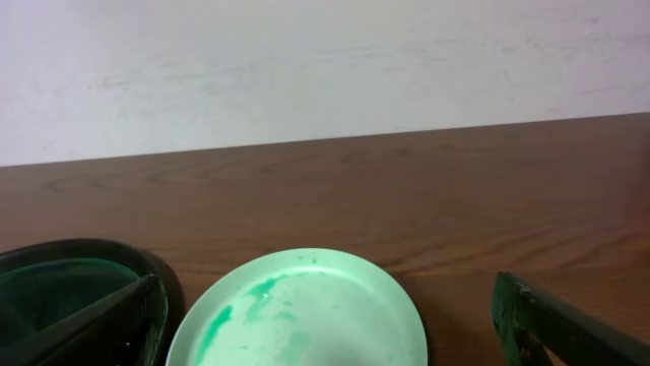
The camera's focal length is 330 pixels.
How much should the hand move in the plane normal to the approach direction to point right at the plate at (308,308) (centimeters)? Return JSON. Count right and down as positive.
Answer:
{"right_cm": -1.3, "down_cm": 14.9}
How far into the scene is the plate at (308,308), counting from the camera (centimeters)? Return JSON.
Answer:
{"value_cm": 28.8}
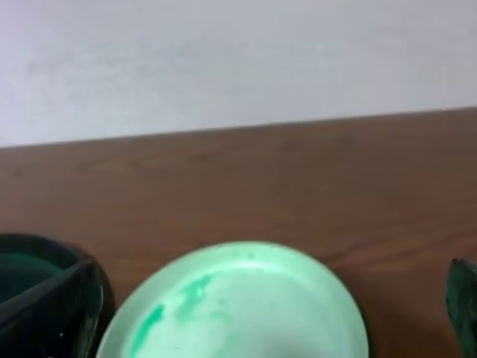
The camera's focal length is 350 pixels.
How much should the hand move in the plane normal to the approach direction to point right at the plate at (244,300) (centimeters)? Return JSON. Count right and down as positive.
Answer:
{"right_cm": -2.0, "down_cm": 15.7}
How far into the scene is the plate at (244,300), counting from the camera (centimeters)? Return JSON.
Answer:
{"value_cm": 29.4}
